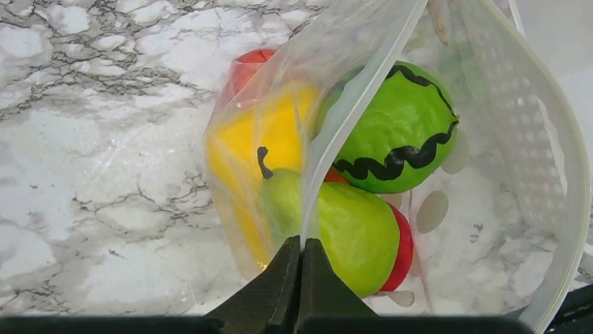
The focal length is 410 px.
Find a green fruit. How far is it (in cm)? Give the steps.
Location: (403, 135)
Opposite edges: (369, 190), (438, 82)
Size in pixels = sqrt((438 - 369)^2 + (190 - 82)^2) = 128 px
Real size: about 7.3 cm
Distance = focal length * real size / size in pixels = 410 * 7.3 / 128 = 23.4 cm
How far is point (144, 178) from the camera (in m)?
0.34
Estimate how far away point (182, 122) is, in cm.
34.3
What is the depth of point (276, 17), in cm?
34.5
